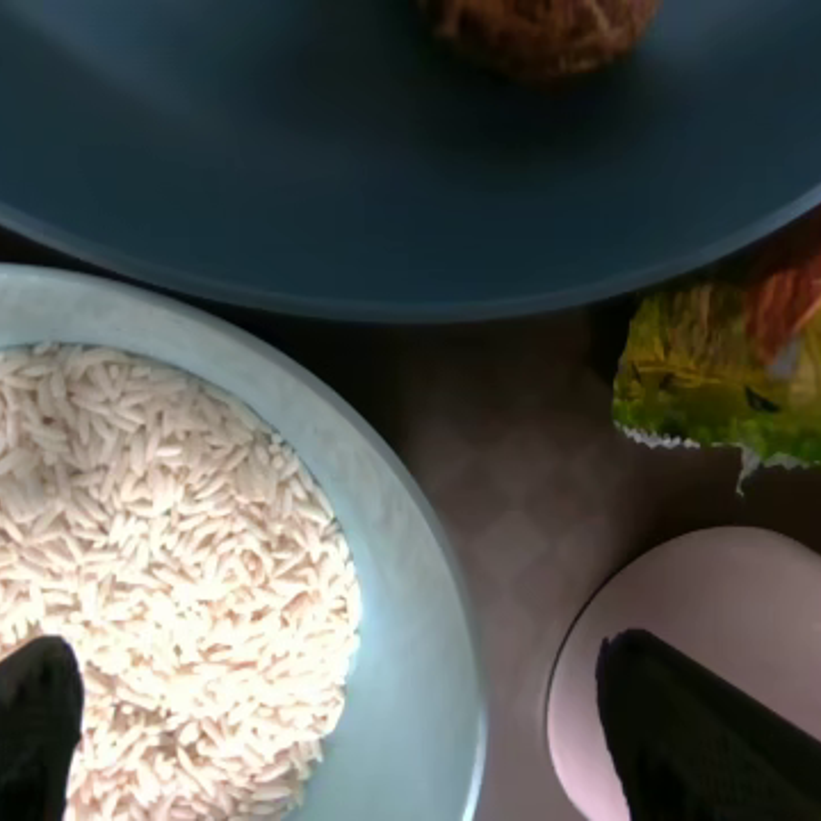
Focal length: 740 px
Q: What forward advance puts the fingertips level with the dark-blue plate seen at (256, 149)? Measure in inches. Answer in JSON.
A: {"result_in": 1.9}
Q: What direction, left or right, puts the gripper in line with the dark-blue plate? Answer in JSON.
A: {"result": "left"}
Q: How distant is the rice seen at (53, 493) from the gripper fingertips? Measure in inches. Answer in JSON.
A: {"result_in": 2.0}
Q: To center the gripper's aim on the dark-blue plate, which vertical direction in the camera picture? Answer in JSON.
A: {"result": "up"}
